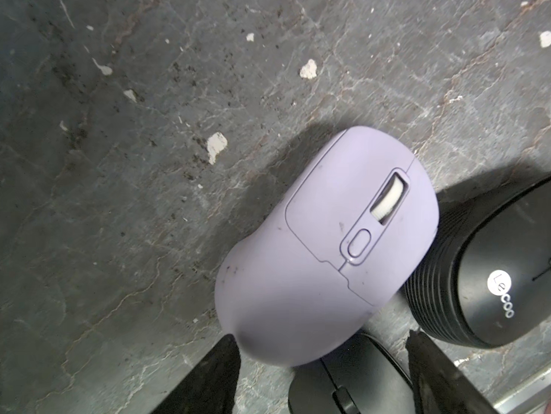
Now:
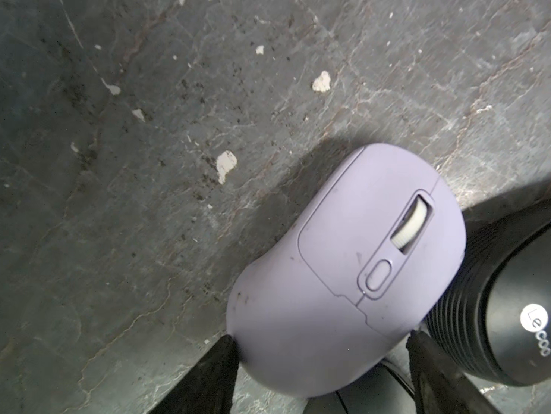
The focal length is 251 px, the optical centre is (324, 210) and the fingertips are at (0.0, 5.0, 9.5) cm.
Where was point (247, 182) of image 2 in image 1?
[237, 163]
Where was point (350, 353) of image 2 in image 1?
[334, 317]
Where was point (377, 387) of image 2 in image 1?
[360, 354]
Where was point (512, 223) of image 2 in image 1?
[481, 201]
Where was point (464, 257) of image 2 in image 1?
[437, 231]
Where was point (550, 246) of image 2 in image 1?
[512, 218]
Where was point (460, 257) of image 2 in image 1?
[434, 231]
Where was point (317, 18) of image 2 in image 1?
[304, 10]
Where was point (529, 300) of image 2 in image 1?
[494, 266]
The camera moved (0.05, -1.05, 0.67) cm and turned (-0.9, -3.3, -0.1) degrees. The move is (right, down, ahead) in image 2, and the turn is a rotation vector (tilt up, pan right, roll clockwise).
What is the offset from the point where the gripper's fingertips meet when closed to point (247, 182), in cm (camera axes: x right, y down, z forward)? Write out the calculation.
Match in image 1: (237, 163)
Lens distortion: small
Without the rotation = (237, 163) rotated by (0.9, 3.3, 0.1) degrees = (253, 160)
Disparity in y = 160 - 182 = -22 px
Pixels from centre = 160 - 210 = -50 px
Depth = (focal length · move down - pixels from centre · move ahead) / disparity = (251 · (-1.05) - (-50) · 0.67) / (-22) = (-263.55 - (-33.5)) / (-22) = -230.05 / (-22) = 10.5 cm
Right of the camera = (x - centre x) · depth / focal length = (247 - 324) · 10.5 / 251 = -3.2 cm
Down from the camera = (y - centre y) · depth / focal length = (182 - 210) · 10.5 / 251 = -1.2 cm
Offset = (right, down, depth) - fingertips = (-3.2, -1.2, 10.5) - (0.0, 5.0, 9.5) = (-3.2, -6.2, 1.0) cm
Between the fingers? no
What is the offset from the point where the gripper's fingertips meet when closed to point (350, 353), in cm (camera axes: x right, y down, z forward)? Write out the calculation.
Match in image 1: (334, 317)
Lens distortion: small
Without the rotation = (334, 317) rotated by (0.9, 3.3, 0.1) degrees = (348, 313)
Disparity in y = 313 - 353 = -40 px
Pixels from centre = 313 - 210 = 103 px
Depth = (focal length · move down - pixels from centre · move ahead) / disparity = (251 · (-1.05) - 103 · 0.67) / (-40) = (-263.55 - 69.01) / (-40) = -332.56 / (-40) = 8.3 cm
Right of the camera ≈ 0.9 cm
Down from the camera ≈ 4.4 cm
Offset = (right, down, depth) - fingertips = (0.9, 4.4, 8.3) - (0.0, 5.0, 9.5) = (0.9, -0.6, -1.2) cm
Between the fingers? maybe
